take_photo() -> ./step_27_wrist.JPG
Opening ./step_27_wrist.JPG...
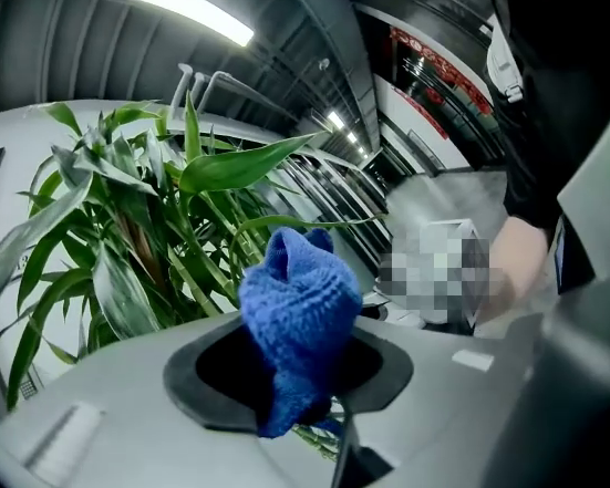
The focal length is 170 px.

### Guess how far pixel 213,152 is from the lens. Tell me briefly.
Pixel 213,152 has a depth from the camera of 0.37 m.

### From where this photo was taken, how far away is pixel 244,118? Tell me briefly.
The camera sees pixel 244,118 at a depth of 2.03 m.

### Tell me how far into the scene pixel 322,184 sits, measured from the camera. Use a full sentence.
The estimated depth of pixel 322,184 from the camera is 2.83 m.

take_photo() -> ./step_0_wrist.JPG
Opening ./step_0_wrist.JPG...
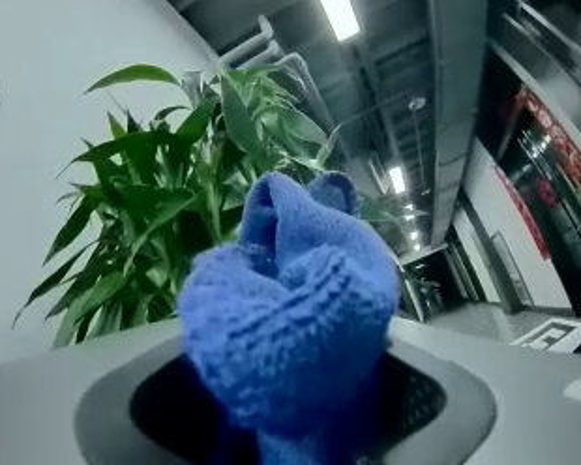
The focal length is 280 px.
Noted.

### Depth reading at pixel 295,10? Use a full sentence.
By my estimate, pixel 295,10 is 1.75 m from the camera.

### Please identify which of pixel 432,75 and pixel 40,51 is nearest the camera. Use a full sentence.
Between pixel 432,75 and pixel 40,51, the lens is nearest to pixel 40,51.

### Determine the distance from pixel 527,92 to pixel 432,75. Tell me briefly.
Straight-line distance, pixel 527,92 to pixel 432,75: 1.06 m.

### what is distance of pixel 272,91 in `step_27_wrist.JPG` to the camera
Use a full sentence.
The camera sees pixel 272,91 in `step_27_wrist.JPG` at a depth of 1.90 m.

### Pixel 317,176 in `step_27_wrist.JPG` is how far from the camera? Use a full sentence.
The distance from the camera to pixel 317,176 in `step_27_wrist.JPG` is 2.88 m.

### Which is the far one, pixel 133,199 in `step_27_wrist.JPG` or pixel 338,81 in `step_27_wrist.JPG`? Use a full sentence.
Of the pair pixel 133,199 in `step_27_wrist.JPG` and pixel 338,81 in `step_27_wrist.JPG`, the one farther out is pixel 338,81 in `step_27_wrist.JPG`.

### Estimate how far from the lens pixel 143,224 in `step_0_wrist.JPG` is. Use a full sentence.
The camera sees pixel 143,224 in `step_0_wrist.JPG` at a depth of 0.42 m.

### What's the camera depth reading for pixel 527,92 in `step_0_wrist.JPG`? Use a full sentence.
In camera coordinates, pixel 527,92 in `step_0_wrist.JPG` has a depth of 2.23 m.

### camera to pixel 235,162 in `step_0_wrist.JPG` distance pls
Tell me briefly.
The camera depth at pixel 235,162 in `step_0_wrist.JPG` is 0.42 m.

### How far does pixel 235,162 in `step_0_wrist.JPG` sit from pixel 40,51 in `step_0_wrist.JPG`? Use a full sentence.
The distance separating pixel 40,51 in `step_0_wrist.JPG` and pixel 235,162 in `step_0_wrist.JPG` is roughly 0.79 m.

